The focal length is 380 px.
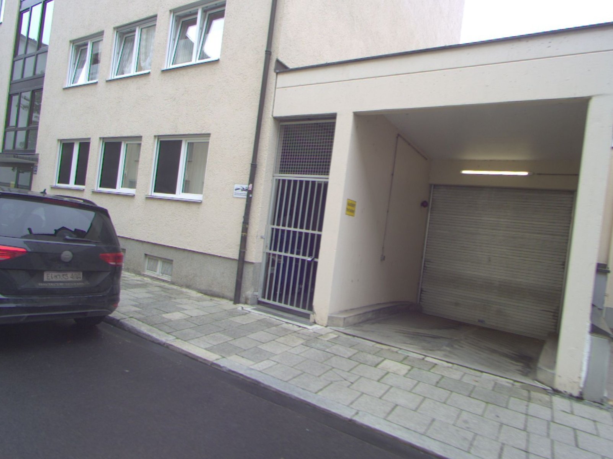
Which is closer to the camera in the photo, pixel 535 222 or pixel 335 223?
pixel 335 223

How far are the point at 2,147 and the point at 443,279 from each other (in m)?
15.0

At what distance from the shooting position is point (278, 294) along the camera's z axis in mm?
8220

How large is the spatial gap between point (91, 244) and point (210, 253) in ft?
10.0

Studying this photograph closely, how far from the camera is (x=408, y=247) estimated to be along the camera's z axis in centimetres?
875

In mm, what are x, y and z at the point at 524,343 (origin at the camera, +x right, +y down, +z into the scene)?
(4025, 2021, 6783)

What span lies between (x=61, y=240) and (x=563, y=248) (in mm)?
9187

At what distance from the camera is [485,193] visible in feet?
29.9

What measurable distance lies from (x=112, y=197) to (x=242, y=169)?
4.28 meters

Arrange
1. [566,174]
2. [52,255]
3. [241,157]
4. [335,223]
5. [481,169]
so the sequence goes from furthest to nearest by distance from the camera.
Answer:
[481,169], [566,174], [241,157], [335,223], [52,255]

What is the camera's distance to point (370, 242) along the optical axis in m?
6.97

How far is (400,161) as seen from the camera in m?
7.78

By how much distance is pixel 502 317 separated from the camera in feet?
28.5

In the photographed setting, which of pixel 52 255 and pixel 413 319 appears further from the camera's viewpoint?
pixel 413 319

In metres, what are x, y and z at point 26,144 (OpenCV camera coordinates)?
(-10.00, -2.92, 13.98)

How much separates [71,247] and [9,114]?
12.6 meters

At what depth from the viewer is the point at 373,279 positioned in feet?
23.7

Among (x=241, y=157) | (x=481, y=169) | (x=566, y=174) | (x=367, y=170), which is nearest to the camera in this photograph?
(x=367, y=170)

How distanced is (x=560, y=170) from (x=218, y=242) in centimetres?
744

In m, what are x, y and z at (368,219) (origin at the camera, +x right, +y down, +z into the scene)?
(1.11, -0.17, 6.74)

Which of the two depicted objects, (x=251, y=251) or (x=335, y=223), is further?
(x=251, y=251)

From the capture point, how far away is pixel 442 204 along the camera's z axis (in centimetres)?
965

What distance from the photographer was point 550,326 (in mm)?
8131
